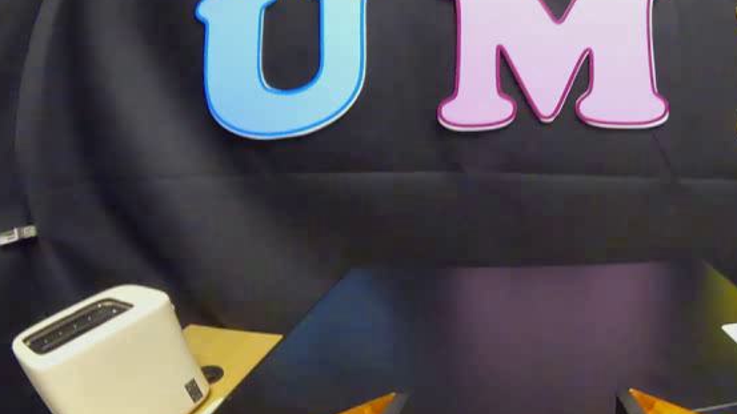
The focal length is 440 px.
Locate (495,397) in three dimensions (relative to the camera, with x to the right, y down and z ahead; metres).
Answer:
(0.053, 0.102, 0.179)

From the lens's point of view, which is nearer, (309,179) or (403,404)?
(403,404)

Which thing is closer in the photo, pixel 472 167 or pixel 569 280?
pixel 569 280

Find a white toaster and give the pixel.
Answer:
[111,370]

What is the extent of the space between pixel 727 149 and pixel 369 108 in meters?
0.582

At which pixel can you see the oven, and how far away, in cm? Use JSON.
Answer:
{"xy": [532, 365], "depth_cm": 20.0}

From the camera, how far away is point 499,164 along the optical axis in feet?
2.009

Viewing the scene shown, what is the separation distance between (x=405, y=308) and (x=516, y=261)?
39.6cm

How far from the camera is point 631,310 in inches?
9.27

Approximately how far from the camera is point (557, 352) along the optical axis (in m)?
0.207

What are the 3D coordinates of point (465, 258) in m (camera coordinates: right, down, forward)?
(0.146, 0.091, 0.650)

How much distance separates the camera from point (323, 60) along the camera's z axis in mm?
639

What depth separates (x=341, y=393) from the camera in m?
0.200

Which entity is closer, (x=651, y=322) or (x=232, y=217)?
(x=651, y=322)

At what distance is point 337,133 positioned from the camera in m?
0.654

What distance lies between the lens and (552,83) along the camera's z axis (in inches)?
22.54

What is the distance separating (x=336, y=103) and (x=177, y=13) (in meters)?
0.394

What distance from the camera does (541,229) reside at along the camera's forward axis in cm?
61.6

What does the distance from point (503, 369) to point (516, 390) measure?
0.069 ft
